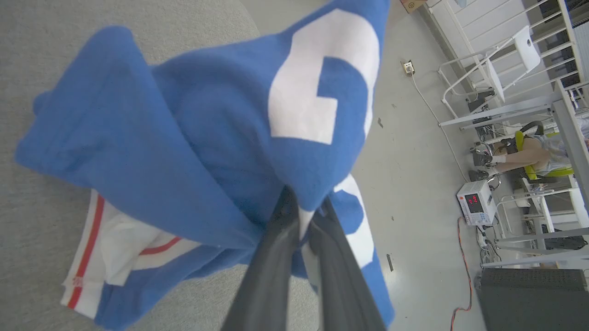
**Question:** Pick the farther one: pixel (83,301) or pixel (185,303).
**Answer:** pixel (185,303)

**Question:** Please tell me the depth of pixel (238,29) as seen from the camera. (in cm)
**Answer:** ~30.0 cm

**Question:** Estimate how far pixel (185,303) lies from pixel (78,236) in the physical scene. (in cm)
**Answer:** ~8.9 cm

**Question:** Could you estimate how far pixel (78,236) is from the camera, in cm?
**Answer:** ~14.3 cm

**Question:** How far from pixel (83,301) is pixel (238,29), in cm?
**Answer:** ~32.0 cm

**Question:** How far is pixel (83,217) from where the picture was taken, in cm?
**Answer:** ~14.7 cm

**Question:** Find the distance between pixel (43,80) and the camera. (in cm)
**Answer:** ~15.0 cm

**Question:** From the camera, how far is pixel (182,309), in cm?
**Answer:** ~17.4 cm

